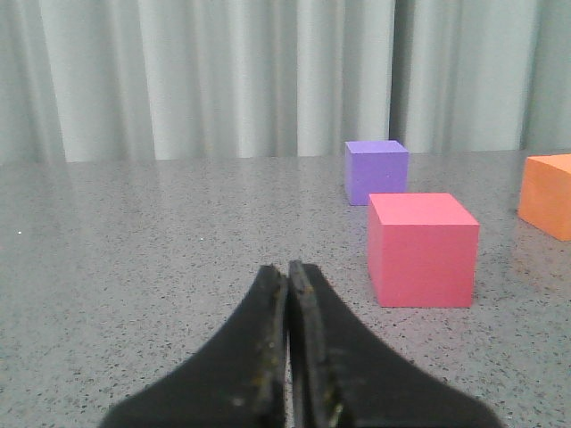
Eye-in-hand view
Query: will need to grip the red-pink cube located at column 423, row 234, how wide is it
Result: Just about 3.0 inches.
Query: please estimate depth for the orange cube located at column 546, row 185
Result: About 15.8 inches from the camera.
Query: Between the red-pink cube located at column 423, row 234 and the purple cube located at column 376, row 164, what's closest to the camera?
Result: The closer one is the red-pink cube.
